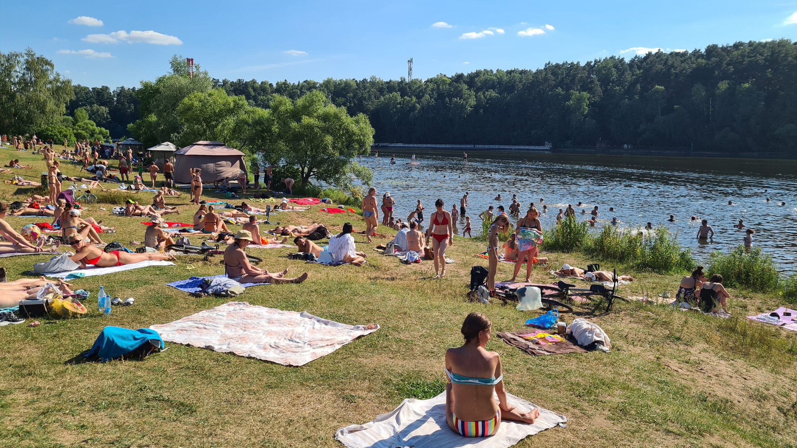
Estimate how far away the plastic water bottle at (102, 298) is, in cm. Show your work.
Opposite edges: (102, 286), (102, 311)
Actual size ~ 37.2 cm
Size in the image = 311 - 286 = 25 px
Focal length ~ 520 px
Distance from the camera = focal length * actual size / size in the image = 520 * 37.2 / 25 = 773.8 cm
